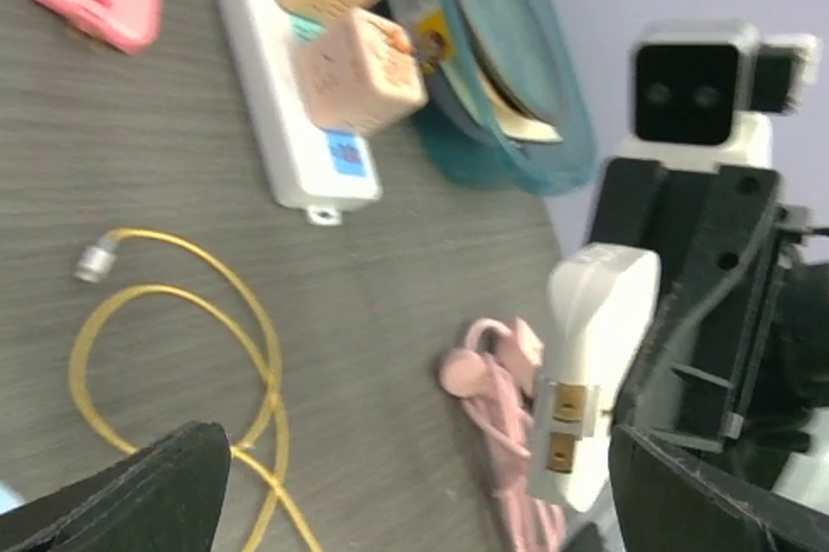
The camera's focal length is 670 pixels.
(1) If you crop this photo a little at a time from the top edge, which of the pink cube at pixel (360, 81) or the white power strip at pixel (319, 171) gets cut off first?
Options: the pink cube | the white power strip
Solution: the pink cube
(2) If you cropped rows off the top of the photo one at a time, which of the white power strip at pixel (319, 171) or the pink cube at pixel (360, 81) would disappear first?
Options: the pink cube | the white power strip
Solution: the pink cube
